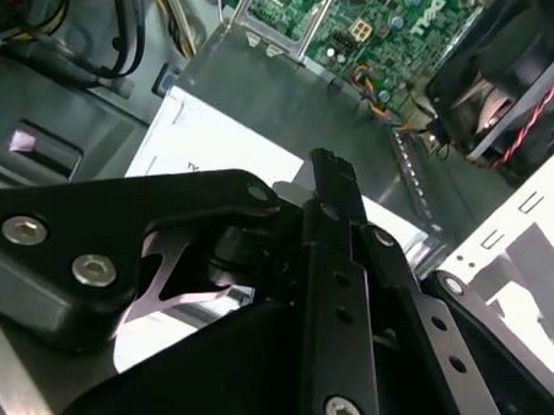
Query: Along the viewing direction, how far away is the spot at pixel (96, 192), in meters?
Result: 0.092
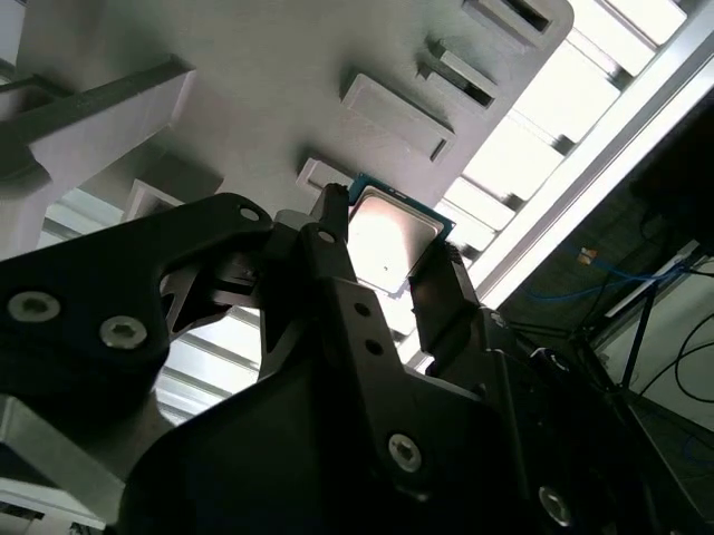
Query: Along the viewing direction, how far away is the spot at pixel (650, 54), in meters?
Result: 0.214
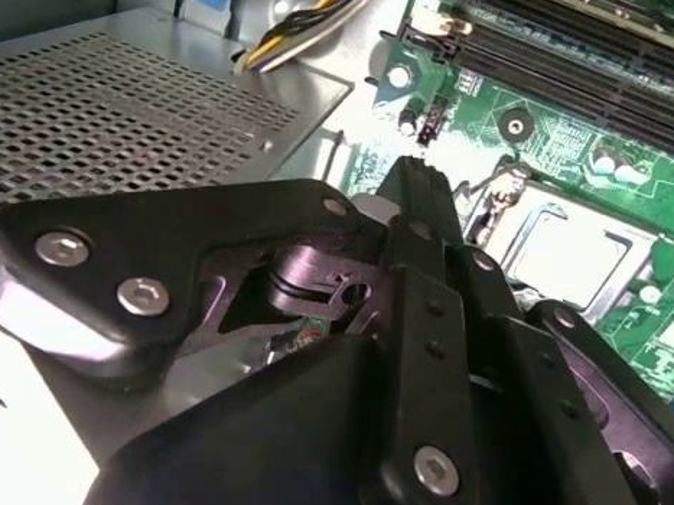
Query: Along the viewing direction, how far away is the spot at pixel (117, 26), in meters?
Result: 0.191
